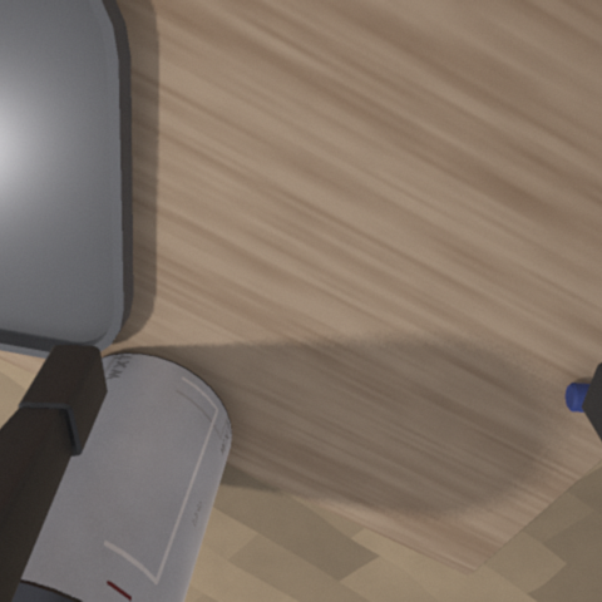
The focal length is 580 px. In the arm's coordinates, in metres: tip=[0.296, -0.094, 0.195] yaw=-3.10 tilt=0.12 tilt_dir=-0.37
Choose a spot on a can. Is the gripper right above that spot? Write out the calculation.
Can: at (134, 491)
Where the gripper would land: (357, 179)
Gap right in the picture ≈ -0.060 m
Gap up in the picture ≈ -0.083 m
Picture right, in the arm's axes = (cos(yaw), sin(yaw)) = (cos(-3.10), sin(-3.10)) = (-0.999, -0.042)
Picture up, in the arm's axes = (-sin(yaw), cos(yaw)) = (0.042, -0.999)
Move = gap right * picture right + gap up * picture up = -0.060 * (-0.999, -0.042) + (-0.083) * (0.042, -0.999) = (0.056, 0.085) m
Target = tip + move = (0.296, -0.094) + (0.056, 0.085) = (0.352, -0.009) m
Distance to move = sqrt(0.056^2 + 0.085^2) = 0.102 m
Lined up (within 0.02 m)? 0.102 >= 0.02, so no
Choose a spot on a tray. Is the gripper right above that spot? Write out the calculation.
Tray: at (4, 172)
Where the gripper would land: (357, 179)
Gap right in the picture ≈ -0.124 m
Gap up in the picture ≈ -0.005 m
Picture right, in the arm's axes = (cos(yaw), sin(yaw)) = (cos(-3.10), sin(-3.10)) = (-0.999, -0.042)
Picture up, in the arm's axes = (-sin(yaw), cos(yaw)) = (0.042, -0.999)
Move = gap right * picture right + gap up * picture up = -0.124 * (-0.999, -0.042) + (-0.005) * (0.042, -0.999) = (0.124, 0.010) m
Target = tip + move = (0.296, -0.094) + (0.124, 0.010) = (0.420, -0.084) m
Distance to move = sqrt(0.124^2 + 0.010^2) = 0.124 m
Lined up (within 0.02 m)? 0.124 >= 0.02, so no
